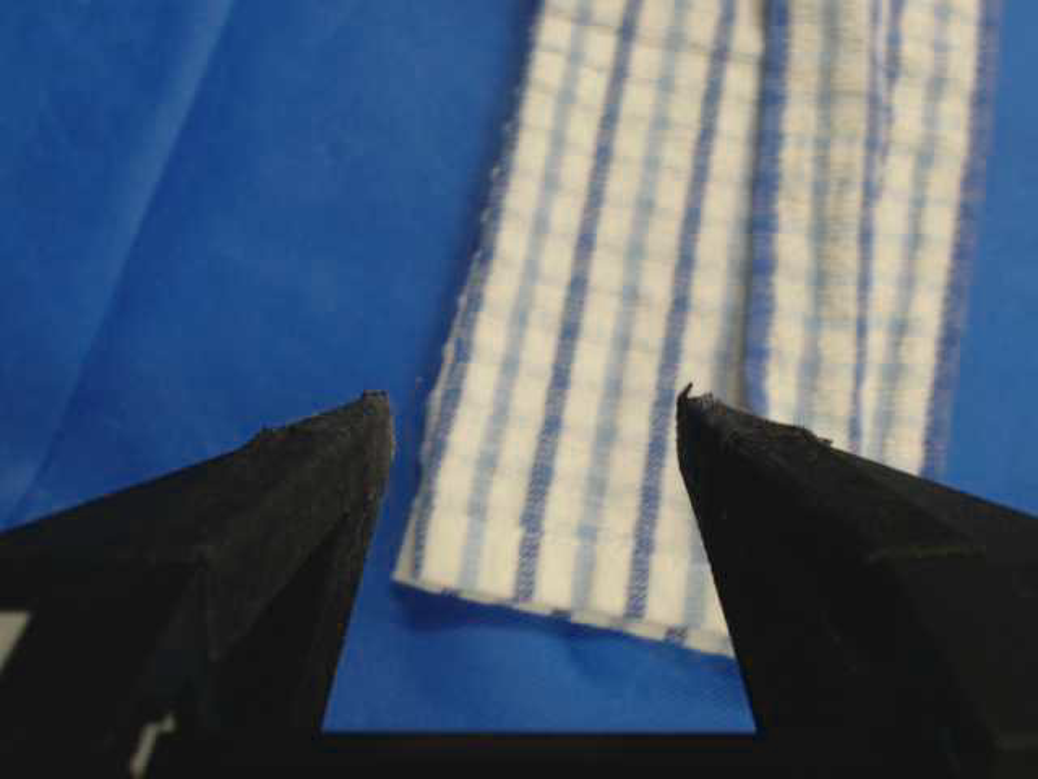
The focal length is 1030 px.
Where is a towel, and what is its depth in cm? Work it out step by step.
Position in the image: (649, 292)
Edges: (477, 252), (946, 346)
Size in pixels = sqrt((946 - 477)**2 + (346 - 252)**2) = 478 px
Physical size ~ 12.7 cm
Depth = focal length * physical size / size in pixels = 1030 * 12.7 / 478 = 27.4 cm
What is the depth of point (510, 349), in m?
0.267
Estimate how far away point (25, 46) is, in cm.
28.9
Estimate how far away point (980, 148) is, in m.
0.292
